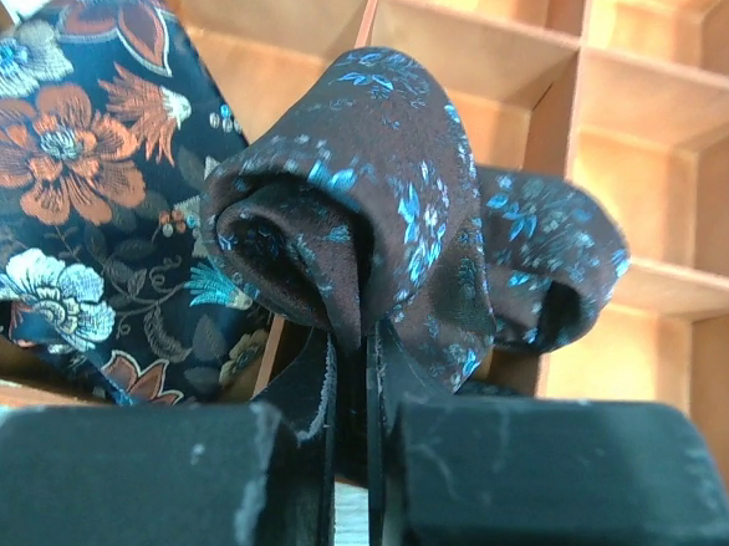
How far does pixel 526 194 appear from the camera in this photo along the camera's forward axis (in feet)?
0.457

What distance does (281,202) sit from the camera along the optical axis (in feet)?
0.323

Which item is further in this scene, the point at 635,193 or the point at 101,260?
the point at 635,193

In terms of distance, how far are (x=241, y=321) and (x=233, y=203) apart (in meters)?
0.053

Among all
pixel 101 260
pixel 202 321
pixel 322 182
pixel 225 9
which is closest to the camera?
pixel 322 182

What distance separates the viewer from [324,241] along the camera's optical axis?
9.8cm

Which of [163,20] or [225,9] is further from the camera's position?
[225,9]

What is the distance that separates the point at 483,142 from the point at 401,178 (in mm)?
128

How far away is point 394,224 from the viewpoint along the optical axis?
0.102 m

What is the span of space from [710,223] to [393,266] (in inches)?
7.13

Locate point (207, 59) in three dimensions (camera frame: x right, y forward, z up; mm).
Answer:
(-72, 221, 98)

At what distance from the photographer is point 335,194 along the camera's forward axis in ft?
0.317

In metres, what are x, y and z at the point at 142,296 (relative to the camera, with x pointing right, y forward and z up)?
(-0.057, 0.125, -0.006)

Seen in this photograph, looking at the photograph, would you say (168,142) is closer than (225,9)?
Yes

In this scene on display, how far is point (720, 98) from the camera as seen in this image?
0.642 feet

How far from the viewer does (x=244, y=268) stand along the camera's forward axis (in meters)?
0.111

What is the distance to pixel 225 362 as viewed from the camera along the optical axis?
14.7 centimetres

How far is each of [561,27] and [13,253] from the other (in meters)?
0.224

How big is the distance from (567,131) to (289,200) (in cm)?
12.9

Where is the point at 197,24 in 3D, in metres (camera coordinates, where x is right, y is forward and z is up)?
(-0.076, 0.220, 0.113)

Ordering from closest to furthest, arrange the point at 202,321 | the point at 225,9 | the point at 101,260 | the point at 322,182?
the point at 322,182, the point at 101,260, the point at 202,321, the point at 225,9

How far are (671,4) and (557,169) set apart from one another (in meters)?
0.153

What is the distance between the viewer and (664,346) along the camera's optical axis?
0.203 m
